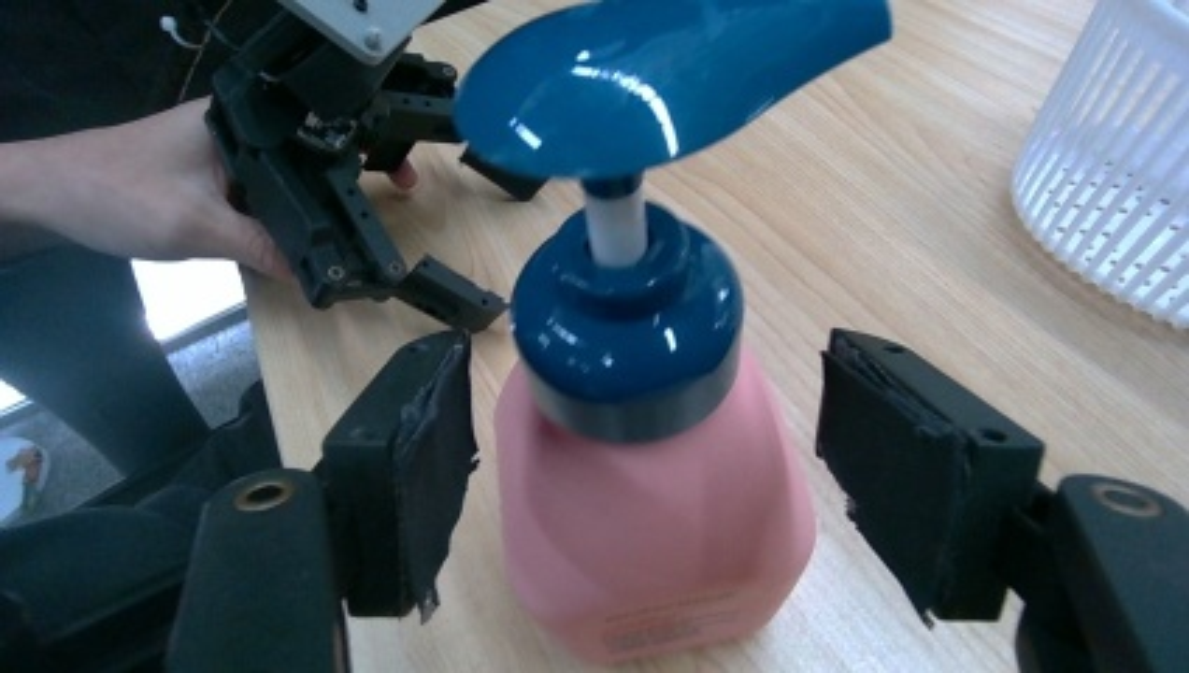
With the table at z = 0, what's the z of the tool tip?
4.2 inches
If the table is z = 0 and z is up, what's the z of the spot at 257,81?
4.0 inches
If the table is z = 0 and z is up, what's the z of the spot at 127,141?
3.2 inches
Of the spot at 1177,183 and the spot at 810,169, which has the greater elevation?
The spot at 1177,183
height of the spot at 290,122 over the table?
3.4 inches
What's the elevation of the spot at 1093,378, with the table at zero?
0.0 inches
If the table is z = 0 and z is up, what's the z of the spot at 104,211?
2.8 inches
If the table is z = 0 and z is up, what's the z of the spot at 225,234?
2.1 inches
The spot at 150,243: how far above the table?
2.3 inches
